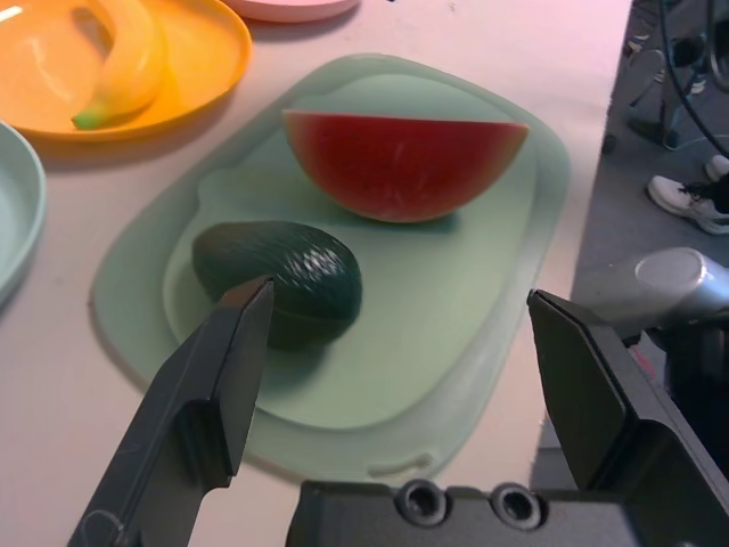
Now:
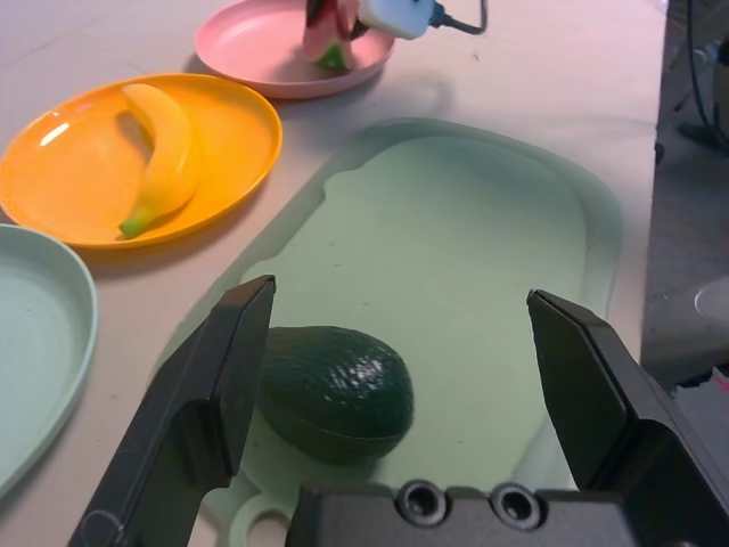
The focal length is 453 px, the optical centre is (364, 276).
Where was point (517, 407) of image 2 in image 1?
[457, 321]
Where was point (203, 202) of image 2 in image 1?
[164, 107]
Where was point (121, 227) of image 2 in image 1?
[74, 120]
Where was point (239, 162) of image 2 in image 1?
[205, 73]
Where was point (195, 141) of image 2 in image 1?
[160, 44]
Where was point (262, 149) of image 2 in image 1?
[230, 63]
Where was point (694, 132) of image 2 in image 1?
[641, 127]
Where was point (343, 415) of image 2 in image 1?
[294, 294]
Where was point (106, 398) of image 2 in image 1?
[50, 282]
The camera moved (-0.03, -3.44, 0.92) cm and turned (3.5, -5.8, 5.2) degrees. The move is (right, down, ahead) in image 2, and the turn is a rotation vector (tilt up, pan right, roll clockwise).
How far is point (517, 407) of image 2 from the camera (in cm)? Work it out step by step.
Match in image 1: (457, 321)
Lens distortion: small
Without the rotation = (457, 321) rotated by (-3.5, 5.8, -5.2) degrees = (512, 340)
Shift in y = 340 − 407 = -67 px
Pixels from centre = 340 − 276 = 64 px
Depth = (focal length × move down − pixels from centre × move ahead) / shift = (453 × (-3.44) − 64 × 0.92) / (-67) = (-1558.32 − 58.88) / (-67) = -1617.2 / (-67) = 24.1 cm
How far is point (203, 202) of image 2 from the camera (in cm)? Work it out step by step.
Match in image 1: (164, 107)
Lens distortion: small
Without the rotation = (164, 107) rotated by (-3.5, 5.8, -5.2) degrees = (208, 159)
Shift in y = 159 − 202 = -43 px
Pixels from centre = 159 − 276 = -117 px
Depth = (focal length × move down − pixels from centre × move ahead) / shift = (453 × (-3.44) − (-117) × 0.92) / (-43) = (-1558.32 − (-107.64)) / (-43) = -1450.68 / (-43) = 33.7 cm
